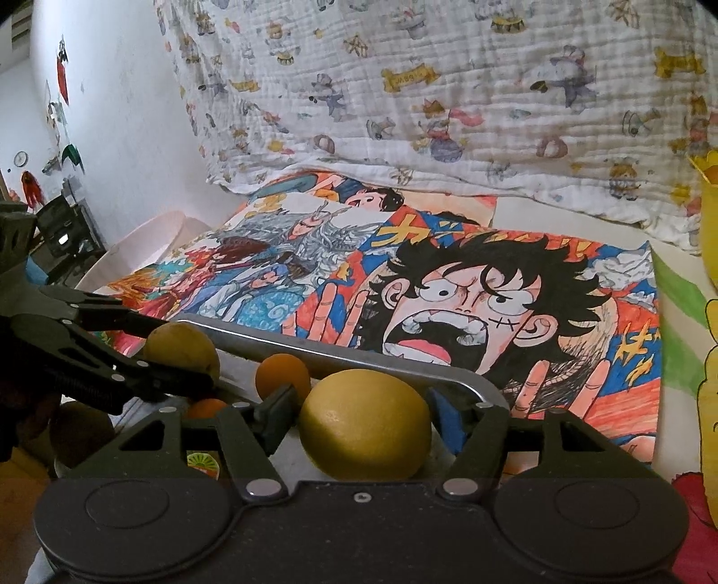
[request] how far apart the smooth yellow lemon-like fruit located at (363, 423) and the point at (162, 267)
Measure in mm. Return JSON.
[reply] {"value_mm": 384}
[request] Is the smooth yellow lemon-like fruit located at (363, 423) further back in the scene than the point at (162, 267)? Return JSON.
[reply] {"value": false}
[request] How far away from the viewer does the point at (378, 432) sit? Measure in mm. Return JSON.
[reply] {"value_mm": 112}
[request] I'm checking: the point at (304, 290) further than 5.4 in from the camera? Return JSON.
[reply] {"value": true}
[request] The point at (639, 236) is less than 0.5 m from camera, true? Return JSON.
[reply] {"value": true}
